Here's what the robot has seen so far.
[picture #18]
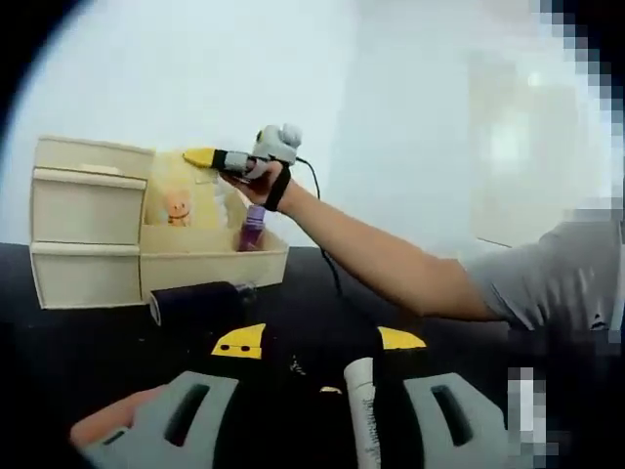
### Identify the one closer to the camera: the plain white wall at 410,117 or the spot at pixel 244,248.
The spot at pixel 244,248.

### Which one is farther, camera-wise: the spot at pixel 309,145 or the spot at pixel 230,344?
The spot at pixel 309,145.

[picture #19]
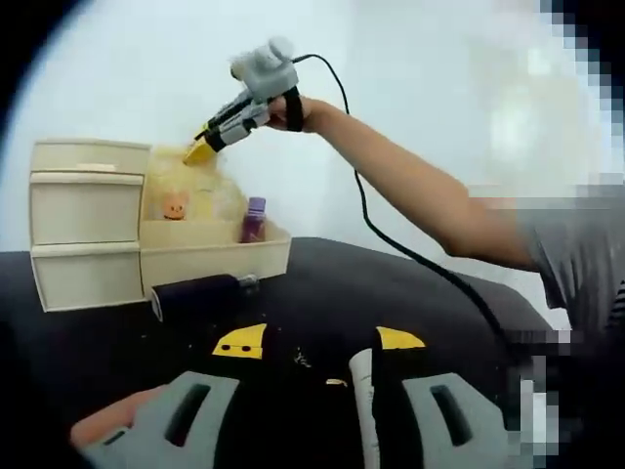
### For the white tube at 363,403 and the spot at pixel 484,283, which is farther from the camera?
The spot at pixel 484,283.

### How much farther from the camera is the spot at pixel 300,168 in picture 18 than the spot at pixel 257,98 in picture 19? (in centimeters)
40.5 centimetres.

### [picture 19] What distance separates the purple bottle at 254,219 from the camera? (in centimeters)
Approximately 29.5 centimetres.

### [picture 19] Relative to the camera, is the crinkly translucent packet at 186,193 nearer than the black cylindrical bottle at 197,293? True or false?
False.

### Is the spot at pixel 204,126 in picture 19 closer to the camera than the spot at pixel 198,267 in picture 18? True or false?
False.

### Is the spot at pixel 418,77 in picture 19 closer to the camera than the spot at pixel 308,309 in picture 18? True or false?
False.

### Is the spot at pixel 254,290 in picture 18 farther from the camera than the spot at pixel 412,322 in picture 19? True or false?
True.

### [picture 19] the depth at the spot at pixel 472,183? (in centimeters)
Approximately 45.1 centimetres.

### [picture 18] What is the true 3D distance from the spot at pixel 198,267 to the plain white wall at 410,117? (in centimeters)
Approximately 70.0 centimetres.

